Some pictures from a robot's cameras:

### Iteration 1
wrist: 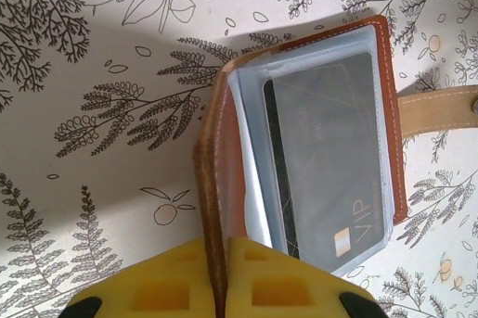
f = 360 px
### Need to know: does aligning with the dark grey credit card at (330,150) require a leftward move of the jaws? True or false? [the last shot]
false


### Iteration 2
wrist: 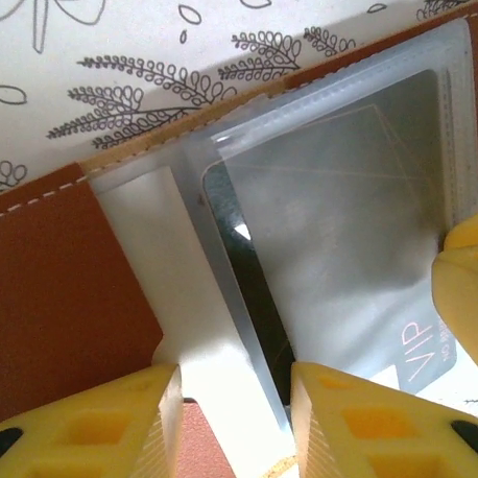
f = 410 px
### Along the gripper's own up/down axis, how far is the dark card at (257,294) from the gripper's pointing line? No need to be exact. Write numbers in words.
two centimetres up


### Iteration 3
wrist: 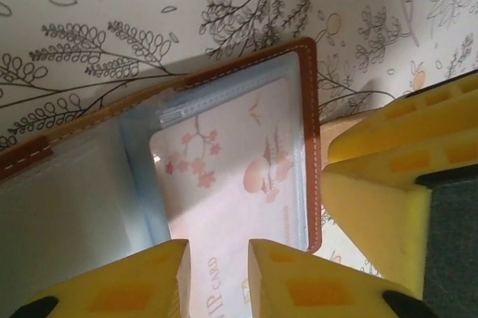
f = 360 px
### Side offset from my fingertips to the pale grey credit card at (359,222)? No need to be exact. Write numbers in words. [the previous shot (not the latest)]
three centimetres to the right


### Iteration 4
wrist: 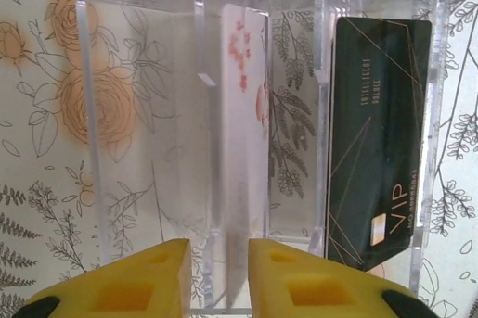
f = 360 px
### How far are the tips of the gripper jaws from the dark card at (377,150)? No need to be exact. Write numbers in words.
seven centimetres

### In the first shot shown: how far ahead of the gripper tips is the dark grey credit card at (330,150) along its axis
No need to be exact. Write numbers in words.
five centimetres


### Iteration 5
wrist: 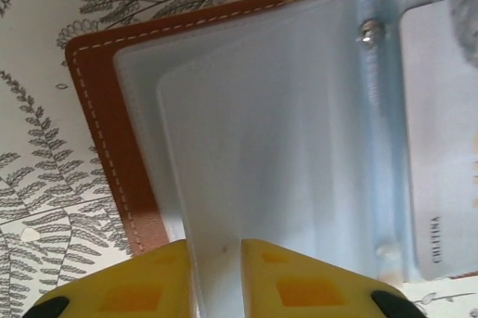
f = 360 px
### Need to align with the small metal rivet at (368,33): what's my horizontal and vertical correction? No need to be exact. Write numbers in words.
four centimetres to the right; five centimetres up

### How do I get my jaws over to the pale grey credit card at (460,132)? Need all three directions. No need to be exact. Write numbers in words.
seven centimetres to the right; three centimetres up; two centimetres forward

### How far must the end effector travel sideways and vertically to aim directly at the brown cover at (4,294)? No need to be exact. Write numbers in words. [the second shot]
four centimetres to the left; three centimetres up

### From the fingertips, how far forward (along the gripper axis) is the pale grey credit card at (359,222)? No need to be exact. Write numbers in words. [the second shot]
two centimetres

